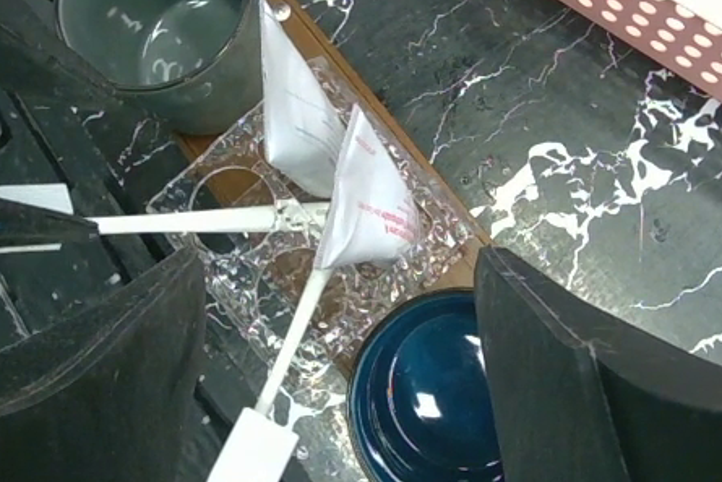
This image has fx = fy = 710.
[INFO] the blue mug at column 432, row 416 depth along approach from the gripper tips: 3.4 cm.
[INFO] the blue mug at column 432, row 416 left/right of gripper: Right.
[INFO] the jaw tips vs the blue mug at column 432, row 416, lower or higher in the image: Higher.
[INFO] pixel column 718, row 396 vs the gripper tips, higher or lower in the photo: Lower.
